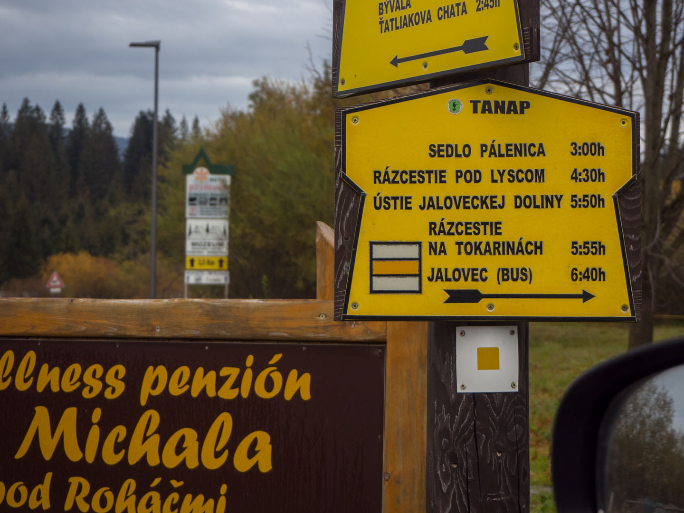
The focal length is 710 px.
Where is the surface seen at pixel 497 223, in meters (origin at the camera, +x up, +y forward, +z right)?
(0.10, 2.24, 0.49)

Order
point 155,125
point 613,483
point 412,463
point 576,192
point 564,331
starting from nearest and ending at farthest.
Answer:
point 613,483
point 576,192
point 412,463
point 564,331
point 155,125

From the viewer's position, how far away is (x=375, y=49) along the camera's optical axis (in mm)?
2514

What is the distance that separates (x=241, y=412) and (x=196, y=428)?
0.71ft

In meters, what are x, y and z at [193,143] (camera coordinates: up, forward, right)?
(4.75, 29.70, -6.27)

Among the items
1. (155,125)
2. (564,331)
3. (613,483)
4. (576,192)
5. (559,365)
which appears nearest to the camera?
(613,483)

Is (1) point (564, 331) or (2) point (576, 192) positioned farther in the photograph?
(1) point (564, 331)

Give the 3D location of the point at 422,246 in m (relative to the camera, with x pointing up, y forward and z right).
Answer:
(0.03, 2.27, 0.26)

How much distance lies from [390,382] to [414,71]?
128 cm

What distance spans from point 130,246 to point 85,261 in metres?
13.6

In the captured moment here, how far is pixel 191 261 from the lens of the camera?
1939cm

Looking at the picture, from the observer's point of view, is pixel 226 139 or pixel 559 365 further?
pixel 226 139

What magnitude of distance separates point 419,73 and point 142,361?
1.75 m

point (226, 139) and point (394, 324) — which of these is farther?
point (226, 139)

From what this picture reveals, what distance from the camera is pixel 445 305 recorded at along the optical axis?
88.4 inches

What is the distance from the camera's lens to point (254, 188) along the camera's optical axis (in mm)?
23553

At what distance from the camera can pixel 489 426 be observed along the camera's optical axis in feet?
7.69

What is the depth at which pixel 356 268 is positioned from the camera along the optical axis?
2320 millimetres

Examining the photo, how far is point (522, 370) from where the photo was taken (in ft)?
7.71

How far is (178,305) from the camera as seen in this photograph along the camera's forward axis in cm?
314

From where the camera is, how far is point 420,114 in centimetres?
231

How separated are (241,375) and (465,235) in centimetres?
131

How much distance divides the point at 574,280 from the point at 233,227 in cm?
2242
